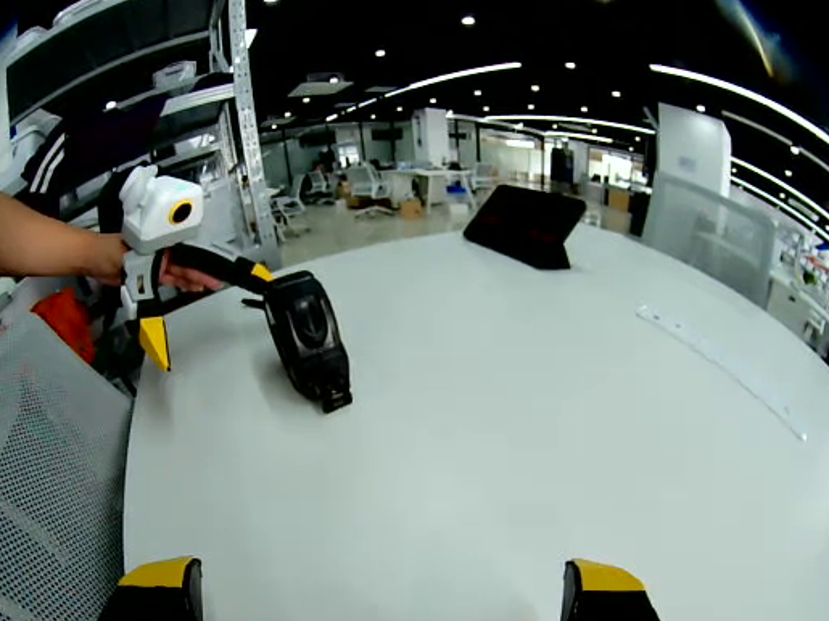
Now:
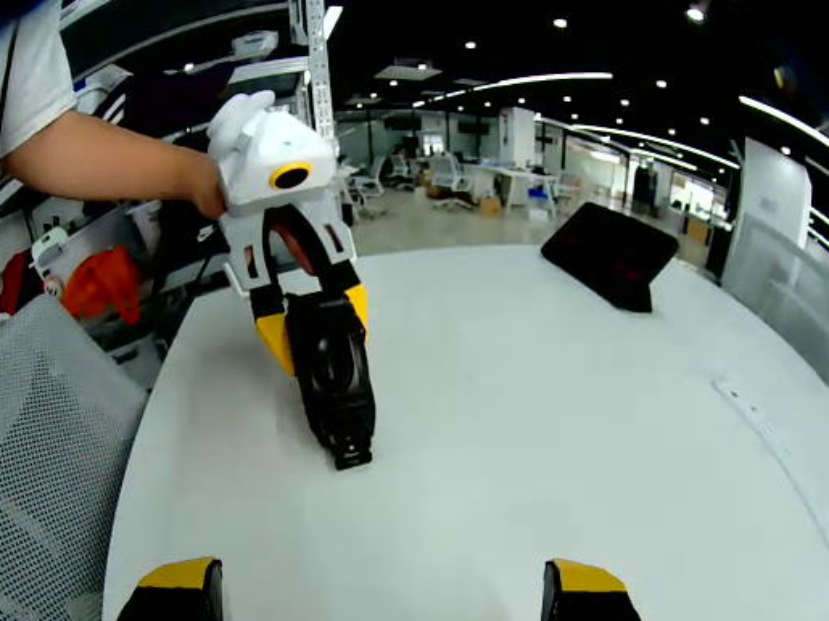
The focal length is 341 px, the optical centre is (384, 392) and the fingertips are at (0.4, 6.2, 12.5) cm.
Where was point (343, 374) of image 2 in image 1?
[320, 329]
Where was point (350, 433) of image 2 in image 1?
[330, 382]
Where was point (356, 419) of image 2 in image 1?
[334, 369]
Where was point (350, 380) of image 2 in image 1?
[325, 336]
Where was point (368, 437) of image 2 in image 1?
[346, 381]
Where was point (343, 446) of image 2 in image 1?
[327, 393]
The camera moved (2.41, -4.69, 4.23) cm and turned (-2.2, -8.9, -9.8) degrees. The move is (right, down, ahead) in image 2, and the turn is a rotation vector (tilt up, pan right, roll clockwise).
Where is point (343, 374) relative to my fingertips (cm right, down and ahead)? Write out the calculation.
Same point in image 1: (320, 329)
Lens distortion: small
With the camera's turn undone = (320, 329) rotated by (2.2, 8.9, 9.8) degrees = (386, 311)
Shift in y = 311 - 374 = -63 px
Pixels from centre = 311 - 392 = -81 px
Depth = (focal length * move down - pixels from centre * move ahead) / shift = (341 * (-4.69) - (-81) * 4.23) / (-63) = (-1599.29 - (-342.63)) / (-63) = -1256.66 / (-63) = 19.9 cm
Right of the camera = (x - centre x) * depth / focal length = (343 - 384) * 19.9 / 341 = -2.4 cm
Down from the camera = (y - centre y) * depth / focal length = (374 - 392) * 19.9 / 341 = -1.1 cm
From the fingertips = (right, down, depth) - fingertips = (-2.4, -1.1, 19.9) - (0.4, 6.2, 12.5) = (-2.8, -7.3, 7.4) cm
If I closed now, would that point be between the fingertips? no
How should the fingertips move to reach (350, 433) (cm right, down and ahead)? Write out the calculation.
Same point in image 1: (330, 382)
Lens distortion: small
With the camera's turn undone = (330, 382) rotated by (2.2, 8.9, 9.8) degrees = (387, 365)
Shift in y = 365 - 433 = -68 px
Pixels from centre = 365 - 392 = -27 px
Depth = (focal length * move down - pixels from centre * move ahead) / shift = (341 * (-4.69) - (-27) * 4.23) / (-68) = (-1599.29 - (-114.21)) / (-68) = -1485.08 / (-68) = 21.8 cm
Right of the camera = (x - centre x) * depth / focal length = (350 - 384) * 21.8 / 341 = -2.2 cm
Down from the camera = (y - centre y) * depth / focal length = (433 - 392) * 21.8 / 341 = 2.6 cm
From the fingertips = (right, down, depth) - fingertips = (-2.2, 2.6, 21.8) - (0.4, 6.2, 12.5) = (-2.6, -3.6, 9.3) cm
If I closed now, would that point be between the fingertips? no
